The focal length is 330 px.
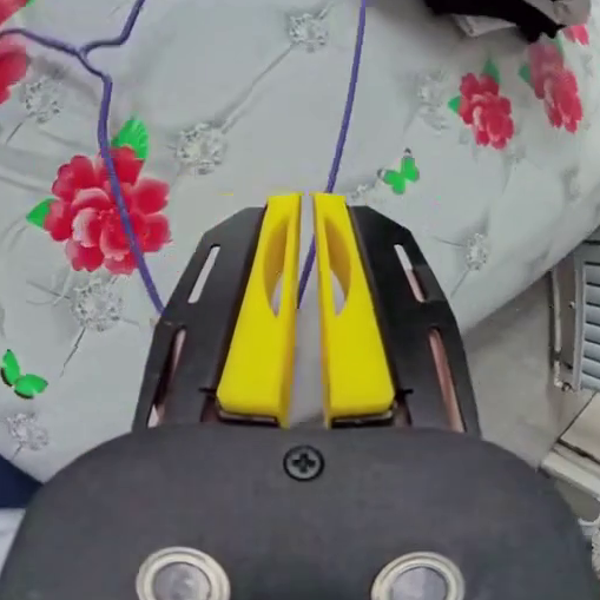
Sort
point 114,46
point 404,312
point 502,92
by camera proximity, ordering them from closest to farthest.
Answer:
1. point 404,312
2. point 114,46
3. point 502,92

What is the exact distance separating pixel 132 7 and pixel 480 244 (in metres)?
0.364

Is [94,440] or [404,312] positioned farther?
[94,440]

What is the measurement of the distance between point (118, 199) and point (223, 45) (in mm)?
131

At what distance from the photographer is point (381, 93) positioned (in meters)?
0.229

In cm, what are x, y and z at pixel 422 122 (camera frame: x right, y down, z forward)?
(11.0, -14.8, 24.8)

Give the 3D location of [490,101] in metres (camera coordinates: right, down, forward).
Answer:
(0.205, -0.191, 0.270)

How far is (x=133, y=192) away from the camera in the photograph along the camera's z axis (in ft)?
0.621

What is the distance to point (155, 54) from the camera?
0.545ft

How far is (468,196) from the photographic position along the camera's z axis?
0.925 ft

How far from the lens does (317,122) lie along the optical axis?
0.709ft

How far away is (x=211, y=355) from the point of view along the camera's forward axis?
0.241ft

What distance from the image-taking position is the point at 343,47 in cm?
20.6

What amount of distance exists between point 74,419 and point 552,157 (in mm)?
555

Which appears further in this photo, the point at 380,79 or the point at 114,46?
the point at 380,79

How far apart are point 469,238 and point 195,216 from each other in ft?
0.812

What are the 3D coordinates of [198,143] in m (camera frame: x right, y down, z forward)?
(-0.068, -0.100, 0.194)

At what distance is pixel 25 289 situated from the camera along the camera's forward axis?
0.594ft

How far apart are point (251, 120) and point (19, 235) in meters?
0.180

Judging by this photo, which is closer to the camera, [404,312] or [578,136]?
[404,312]

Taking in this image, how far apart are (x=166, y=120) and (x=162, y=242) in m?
0.081

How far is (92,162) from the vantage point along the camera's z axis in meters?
0.175

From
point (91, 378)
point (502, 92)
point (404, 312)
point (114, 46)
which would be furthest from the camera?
point (502, 92)
